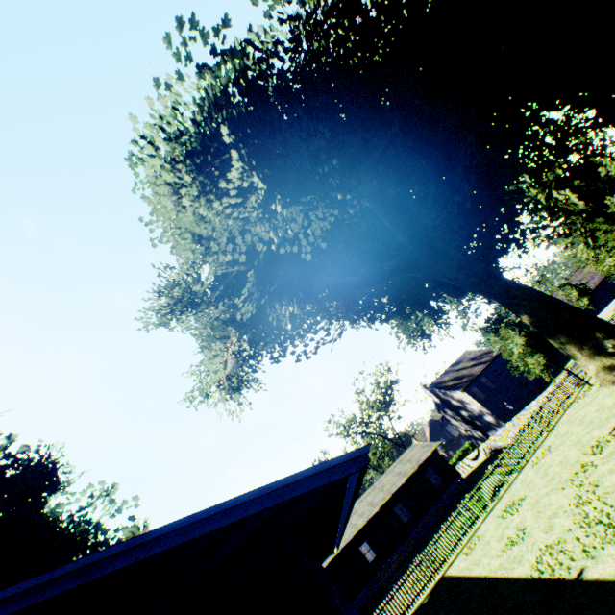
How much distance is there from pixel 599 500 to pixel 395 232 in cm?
1478

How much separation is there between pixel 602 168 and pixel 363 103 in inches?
445

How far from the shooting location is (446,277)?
2220cm

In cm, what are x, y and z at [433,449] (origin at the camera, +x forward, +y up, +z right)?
(3397, -1566, 1396)

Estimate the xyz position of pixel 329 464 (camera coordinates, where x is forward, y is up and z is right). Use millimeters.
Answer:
(3602, -1840, 253)

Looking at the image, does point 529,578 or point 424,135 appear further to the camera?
point 424,135

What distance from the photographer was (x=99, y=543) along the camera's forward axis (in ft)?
68.9

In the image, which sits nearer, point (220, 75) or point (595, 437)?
point (595, 437)

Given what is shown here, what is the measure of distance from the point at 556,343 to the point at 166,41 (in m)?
31.9

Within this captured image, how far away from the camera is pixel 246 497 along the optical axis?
11.3 feet

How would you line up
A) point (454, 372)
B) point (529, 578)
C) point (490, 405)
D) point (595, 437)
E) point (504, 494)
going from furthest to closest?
point (454, 372), point (490, 405), point (504, 494), point (595, 437), point (529, 578)

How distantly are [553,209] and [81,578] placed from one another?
14.0 meters

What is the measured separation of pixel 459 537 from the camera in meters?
18.1

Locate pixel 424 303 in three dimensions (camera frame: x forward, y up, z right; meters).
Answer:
(28.59, 0.40, 10.86)

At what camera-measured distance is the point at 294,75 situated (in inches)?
634

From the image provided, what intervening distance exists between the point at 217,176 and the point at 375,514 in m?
34.1

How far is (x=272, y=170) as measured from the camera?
14.1 meters

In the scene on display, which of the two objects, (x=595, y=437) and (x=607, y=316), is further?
(x=607, y=316)

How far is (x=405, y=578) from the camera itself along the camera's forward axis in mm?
17109

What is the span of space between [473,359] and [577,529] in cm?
4546

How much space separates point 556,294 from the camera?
2402 inches

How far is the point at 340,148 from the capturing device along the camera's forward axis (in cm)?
1859

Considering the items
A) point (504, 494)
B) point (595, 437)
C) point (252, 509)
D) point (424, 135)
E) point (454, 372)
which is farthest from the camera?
point (454, 372)
